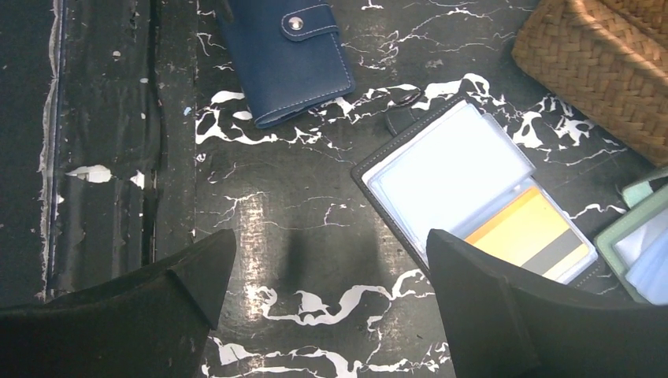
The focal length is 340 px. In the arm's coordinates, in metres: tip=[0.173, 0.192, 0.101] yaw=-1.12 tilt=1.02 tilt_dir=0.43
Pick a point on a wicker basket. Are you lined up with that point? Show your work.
Wicker basket: at (583, 50)
Going straight down, the gripper lands at: (326, 238)
Gap right in the image ~ 0.154 m
Gap up in the image ~ 0.109 m
Image right, in the arm's axes = (cos(yaw), sin(yaw)) = (cos(-1.12), sin(-1.12)) = (0.436, -0.900)
Image up, in the arm's axes = (-sin(yaw), cos(yaw)) = (0.900, 0.436)
Move = gap right * image right + gap up * image up = 0.154 * (0.436, -0.900) + 0.109 * (0.900, 0.436) = (0.165, -0.091) m
Goal = tip + move = (0.173, 0.192) + (0.165, -0.091) = (0.338, 0.101) m
Length of the move = sqrt(0.165**2 + (-0.091)**2) = 0.188 m
Lined up (within 0.02 m)? 0.188 >= 0.02, so no
